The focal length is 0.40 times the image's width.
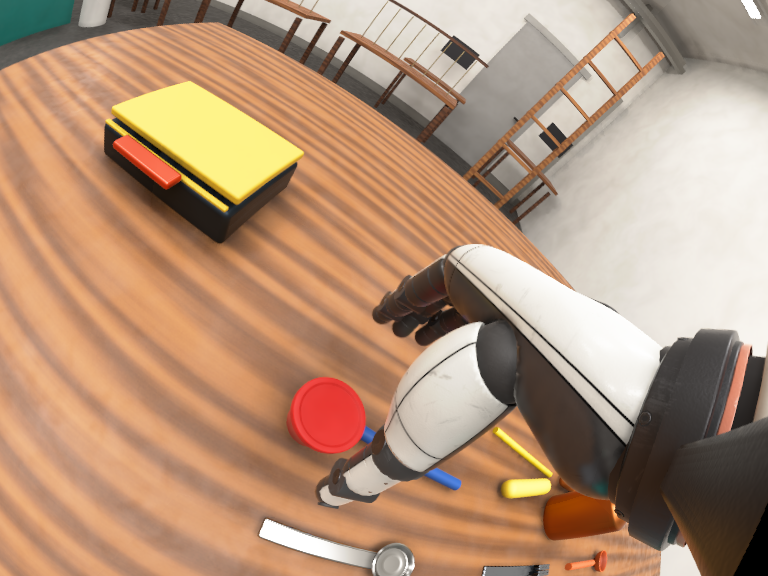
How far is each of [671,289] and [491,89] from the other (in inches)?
133.43

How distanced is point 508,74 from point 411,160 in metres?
3.835

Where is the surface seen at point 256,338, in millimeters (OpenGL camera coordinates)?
(-132, -52, -293)

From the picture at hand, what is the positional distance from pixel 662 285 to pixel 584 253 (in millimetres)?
1043

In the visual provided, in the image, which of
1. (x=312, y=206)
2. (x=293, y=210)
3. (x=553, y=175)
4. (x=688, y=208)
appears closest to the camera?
(x=293, y=210)

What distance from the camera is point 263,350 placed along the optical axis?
29.1 cm

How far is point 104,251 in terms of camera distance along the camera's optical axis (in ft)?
0.740

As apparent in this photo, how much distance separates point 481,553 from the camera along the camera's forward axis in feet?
0.909

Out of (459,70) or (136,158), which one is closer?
(136,158)

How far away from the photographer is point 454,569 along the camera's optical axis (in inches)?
9.77

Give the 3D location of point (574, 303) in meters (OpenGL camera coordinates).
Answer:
(0.061, -0.005, -0.084)

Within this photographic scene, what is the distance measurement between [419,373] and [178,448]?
9.04 inches

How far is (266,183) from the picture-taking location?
13.54 inches

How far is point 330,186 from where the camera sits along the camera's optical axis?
509mm

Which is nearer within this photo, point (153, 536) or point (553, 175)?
point (153, 536)

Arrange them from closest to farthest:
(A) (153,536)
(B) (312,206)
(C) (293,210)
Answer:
(A) (153,536) < (C) (293,210) < (B) (312,206)

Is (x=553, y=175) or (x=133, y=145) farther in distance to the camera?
(x=553, y=175)

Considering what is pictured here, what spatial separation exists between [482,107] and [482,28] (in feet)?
3.878

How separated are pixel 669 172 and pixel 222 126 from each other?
344.7cm

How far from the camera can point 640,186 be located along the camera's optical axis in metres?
2.176

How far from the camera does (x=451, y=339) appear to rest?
108 millimetres

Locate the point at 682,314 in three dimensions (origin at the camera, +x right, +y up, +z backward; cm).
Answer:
(199.2, -17.7, -132.3)

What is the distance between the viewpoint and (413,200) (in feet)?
2.159
